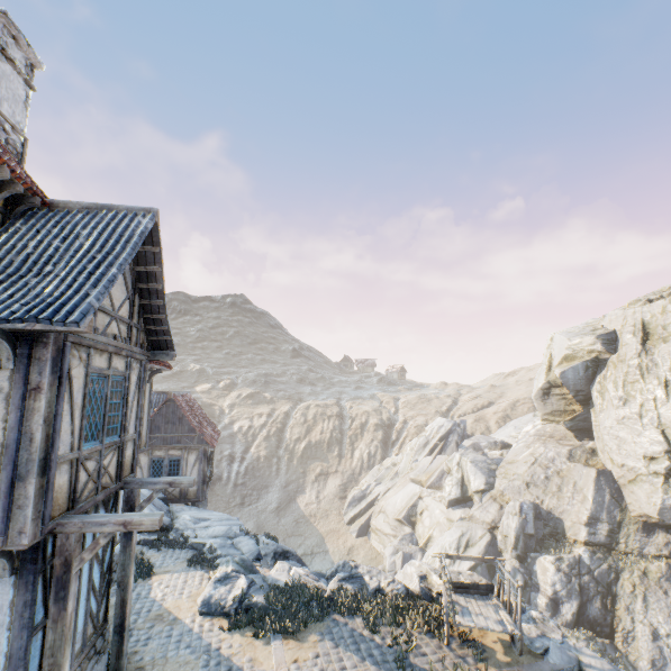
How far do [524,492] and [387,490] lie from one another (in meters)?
15.7

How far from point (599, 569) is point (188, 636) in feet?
80.0

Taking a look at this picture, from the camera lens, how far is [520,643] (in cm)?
822

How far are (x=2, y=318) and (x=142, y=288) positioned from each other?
3922 millimetres

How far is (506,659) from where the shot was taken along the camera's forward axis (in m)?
8.41

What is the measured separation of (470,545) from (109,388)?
2889 cm

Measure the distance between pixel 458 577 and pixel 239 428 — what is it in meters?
48.6

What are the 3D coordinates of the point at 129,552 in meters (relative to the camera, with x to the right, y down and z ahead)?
(-4.52, 4.77, 7.69)

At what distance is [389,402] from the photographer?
68179 millimetres

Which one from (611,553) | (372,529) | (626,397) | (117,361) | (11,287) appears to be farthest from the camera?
(372,529)

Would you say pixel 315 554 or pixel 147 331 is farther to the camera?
pixel 315 554

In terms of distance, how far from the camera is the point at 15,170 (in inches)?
248

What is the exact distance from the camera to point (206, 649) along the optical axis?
8.44m

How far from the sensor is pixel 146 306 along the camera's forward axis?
29.0ft

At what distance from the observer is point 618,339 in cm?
2800

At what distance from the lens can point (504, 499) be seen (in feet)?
95.7

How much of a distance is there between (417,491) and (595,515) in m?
15.5

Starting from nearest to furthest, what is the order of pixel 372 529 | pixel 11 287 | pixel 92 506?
pixel 11 287, pixel 92 506, pixel 372 529

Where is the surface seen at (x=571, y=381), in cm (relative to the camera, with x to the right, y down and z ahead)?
(1894, 376, 2942)

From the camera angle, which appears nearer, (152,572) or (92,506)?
(92,506)

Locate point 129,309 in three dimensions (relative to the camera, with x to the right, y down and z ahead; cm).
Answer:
(-471, -58, 811)

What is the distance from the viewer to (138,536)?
14.3 meters

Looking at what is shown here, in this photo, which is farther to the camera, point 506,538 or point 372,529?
point 372,529
